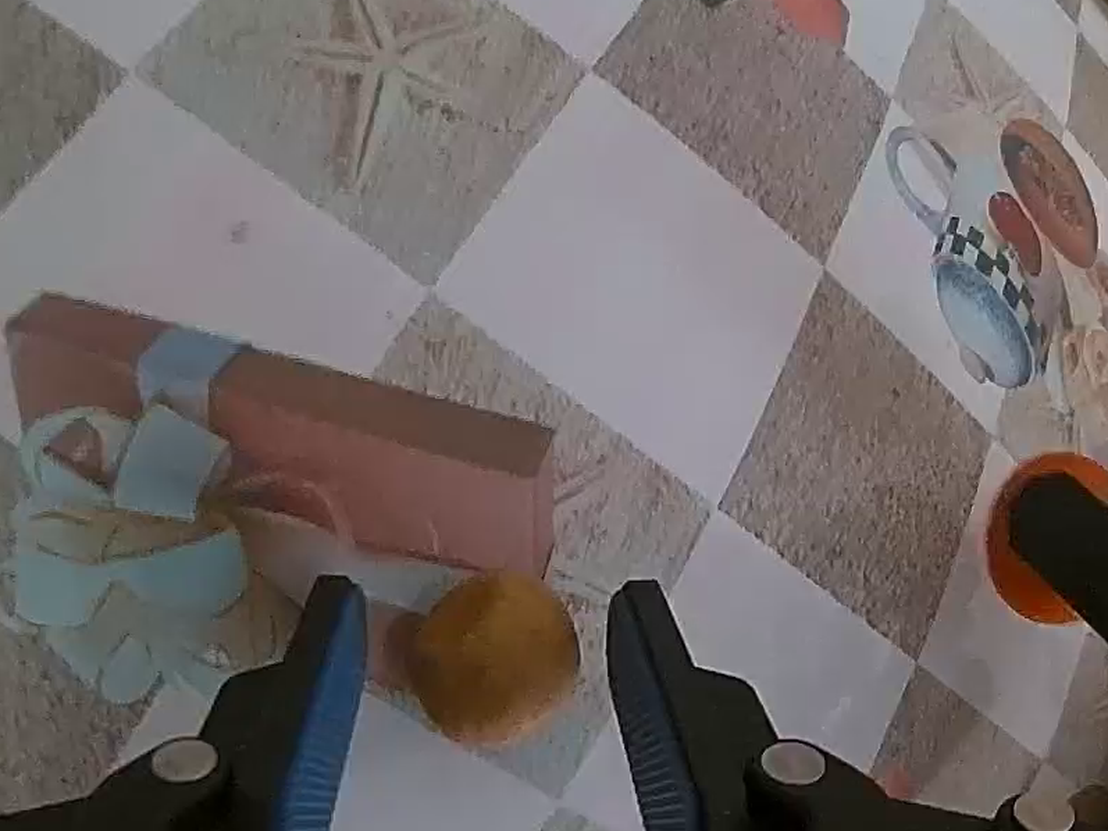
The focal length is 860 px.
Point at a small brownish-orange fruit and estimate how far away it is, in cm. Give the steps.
Pixel: (492, 657)
Endpoints: (425, 715), (559, 597)
Size in the image = √((559 - 425)² + (715 - 597)²) = 179 px
Physical size ≈ 2.7 cm
Depth = focal length · physical size / size in the image = 860 · 2.7 / 179 = 13.0 cm
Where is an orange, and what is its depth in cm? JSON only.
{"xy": [1014, 562], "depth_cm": 14.5}
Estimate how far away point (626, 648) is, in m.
0.111
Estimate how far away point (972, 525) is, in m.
0.180
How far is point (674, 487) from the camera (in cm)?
15.5
